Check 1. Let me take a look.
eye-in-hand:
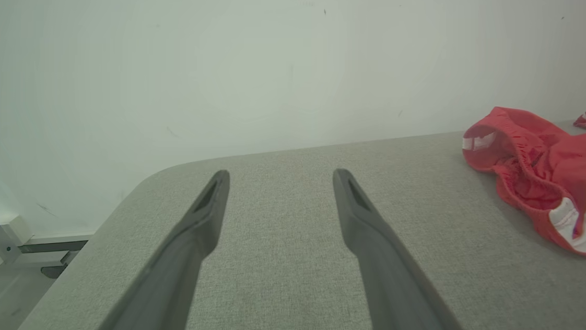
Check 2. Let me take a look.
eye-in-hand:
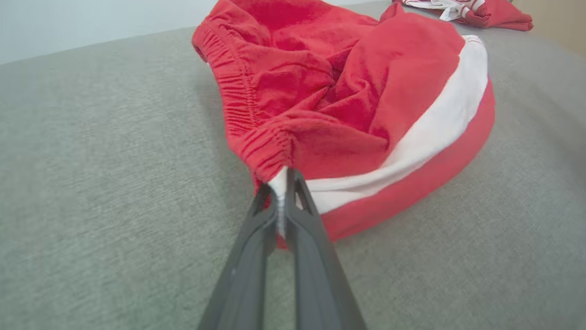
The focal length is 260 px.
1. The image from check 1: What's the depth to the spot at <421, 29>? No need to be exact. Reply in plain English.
The distance between the lens and the spot at <421, 29> is 587 mm.
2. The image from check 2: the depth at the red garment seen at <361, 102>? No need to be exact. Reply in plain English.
The red garment seen at <361, 102> appears at a camera distance of 165 mm.
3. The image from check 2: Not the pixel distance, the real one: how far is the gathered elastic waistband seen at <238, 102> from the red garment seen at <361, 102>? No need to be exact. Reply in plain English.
The 3D distance between the gathered elastic waistband seen at <238, 102> and the red garment seen at <361, 102> comes to 78 mm.
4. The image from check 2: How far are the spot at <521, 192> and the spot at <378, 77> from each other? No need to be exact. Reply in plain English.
The segment joining the spot at <521, 192> and the spot at <378, 77> has a length of 144 mm.
